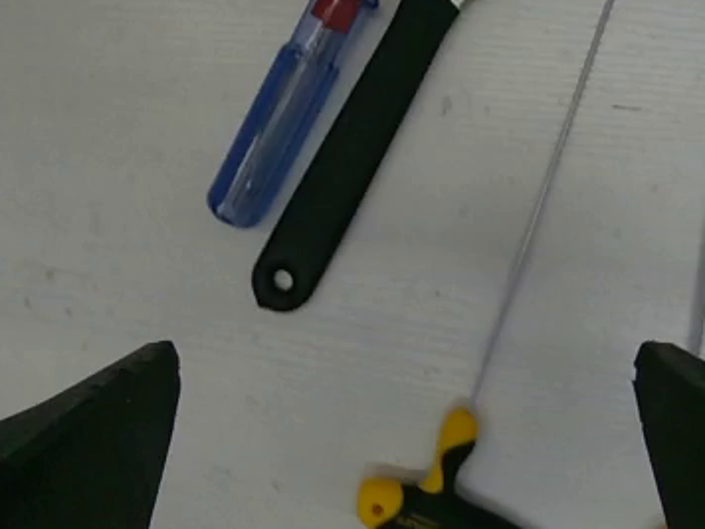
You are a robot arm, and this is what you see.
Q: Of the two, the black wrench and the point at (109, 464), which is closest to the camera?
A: the point at (109, 464)
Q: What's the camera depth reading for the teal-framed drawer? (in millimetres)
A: I can't find the teal-framed drawer in this picture.
